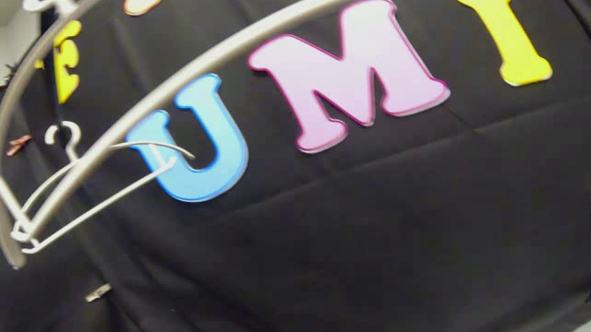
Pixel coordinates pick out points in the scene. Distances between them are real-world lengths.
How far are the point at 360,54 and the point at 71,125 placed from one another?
563 millimetres

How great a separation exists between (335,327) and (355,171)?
529mm

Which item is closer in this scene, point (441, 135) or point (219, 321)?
point (441, 135)

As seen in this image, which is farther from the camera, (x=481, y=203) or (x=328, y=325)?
(x=328, y=325)

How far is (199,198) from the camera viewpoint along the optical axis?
723mm

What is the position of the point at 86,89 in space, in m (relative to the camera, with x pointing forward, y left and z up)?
(0.724, 0.631, 0.305)

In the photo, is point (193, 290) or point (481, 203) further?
point (193, 290)

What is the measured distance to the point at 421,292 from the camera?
66.5 centimetres

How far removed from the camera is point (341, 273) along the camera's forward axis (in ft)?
2.26

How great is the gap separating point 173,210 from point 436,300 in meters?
0.78

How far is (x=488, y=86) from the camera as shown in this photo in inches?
20.61

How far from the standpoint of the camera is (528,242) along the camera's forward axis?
579 millimetres

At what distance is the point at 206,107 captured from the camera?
0.67 m

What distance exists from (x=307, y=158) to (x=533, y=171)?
0.55 meters

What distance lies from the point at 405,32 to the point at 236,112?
424 mm

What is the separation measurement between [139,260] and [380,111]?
2.864 feet

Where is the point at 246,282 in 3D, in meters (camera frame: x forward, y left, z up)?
(0.748, 0.137, -0.362)

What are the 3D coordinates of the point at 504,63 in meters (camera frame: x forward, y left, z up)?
(0.503, -0.461, 0.290)

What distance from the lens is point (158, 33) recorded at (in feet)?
2.16

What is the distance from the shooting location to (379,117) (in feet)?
1.94

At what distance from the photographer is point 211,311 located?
32.99 inches
